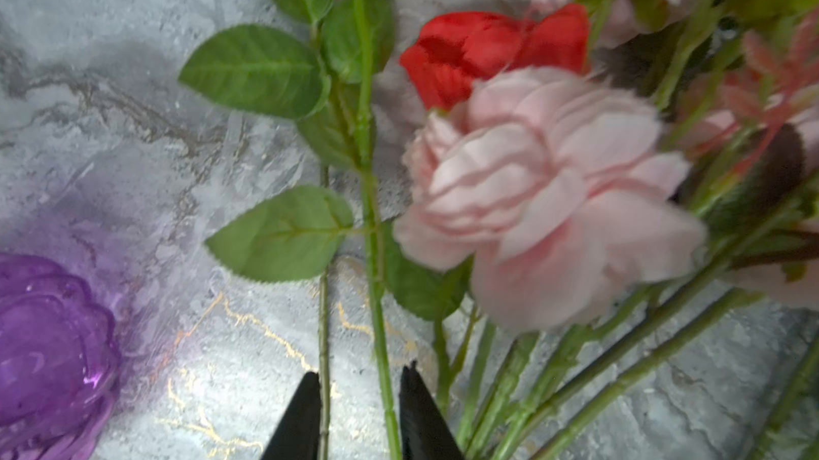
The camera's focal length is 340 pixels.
How far does the hand have to reach forward to get level with the thin green stem located at column 467, row 415?
A. 7 centimeters
B. 4 centimeters
B
Lateral offset, tool tip to the pink bloom located at column 545, row 183?
A. left: 4 centimeters
B. right: 4 centimeters
B
Are you pointing at the thin green stem located at column 467, row 415 closely enough that the miss is under 5 centimeters?
A. No
B. Yes
A
Say the depth of the pink bloom located at column 545, row 183.
A. 8 centimeters
B. 17 centimeters
C. 23 centimeters
D. 12 centimeters
A
